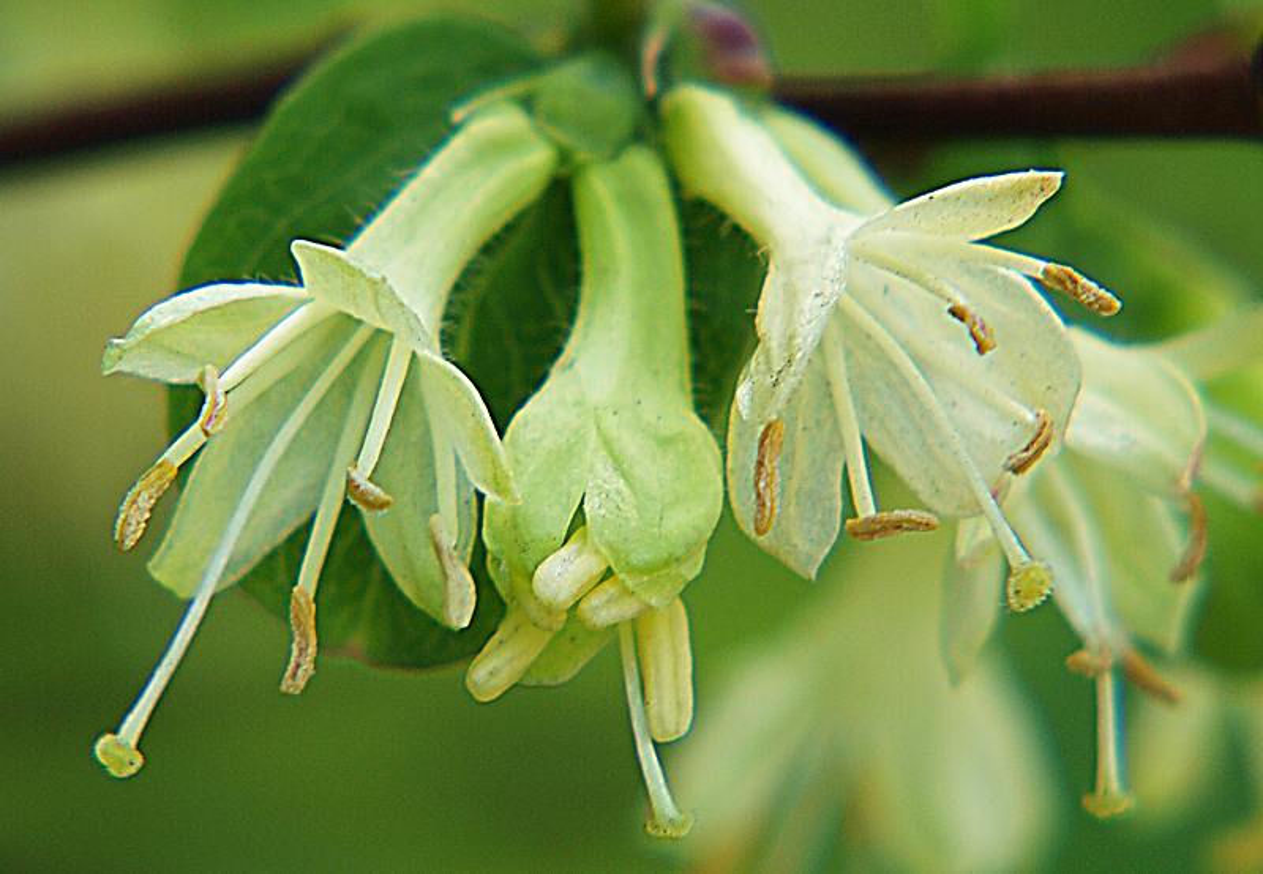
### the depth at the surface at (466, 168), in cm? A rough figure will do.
Its depth is about 8 centimeters.

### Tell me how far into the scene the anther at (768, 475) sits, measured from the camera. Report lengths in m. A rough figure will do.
Approximately 0.07 meters.

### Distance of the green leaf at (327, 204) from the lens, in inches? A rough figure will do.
3 inches or so.

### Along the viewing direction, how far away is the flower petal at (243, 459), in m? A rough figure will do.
Around 0.08 meters.

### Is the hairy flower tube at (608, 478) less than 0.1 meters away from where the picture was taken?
yes

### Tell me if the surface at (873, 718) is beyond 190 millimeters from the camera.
no

